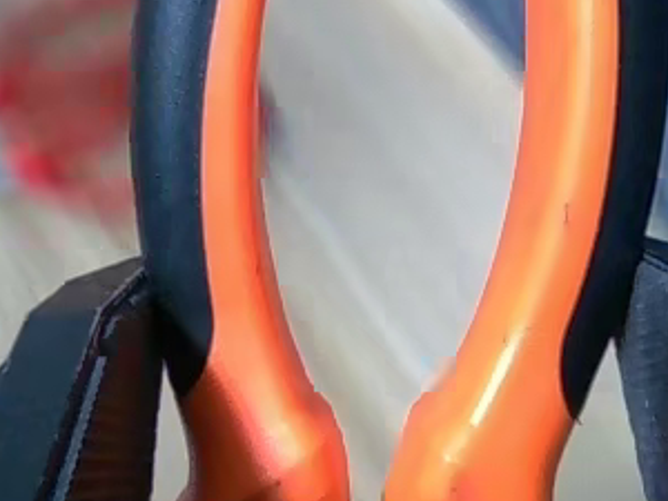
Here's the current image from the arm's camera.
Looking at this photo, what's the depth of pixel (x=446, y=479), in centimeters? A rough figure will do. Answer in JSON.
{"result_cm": 9}
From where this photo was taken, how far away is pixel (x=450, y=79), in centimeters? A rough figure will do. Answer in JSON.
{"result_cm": 30}
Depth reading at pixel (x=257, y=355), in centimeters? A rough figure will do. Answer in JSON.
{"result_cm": 9}
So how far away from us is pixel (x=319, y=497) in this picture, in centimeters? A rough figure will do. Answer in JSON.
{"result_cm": 9}
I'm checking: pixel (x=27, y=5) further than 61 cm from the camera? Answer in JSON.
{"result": false}
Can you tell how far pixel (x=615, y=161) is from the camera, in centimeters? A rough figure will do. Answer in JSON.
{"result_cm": 9}
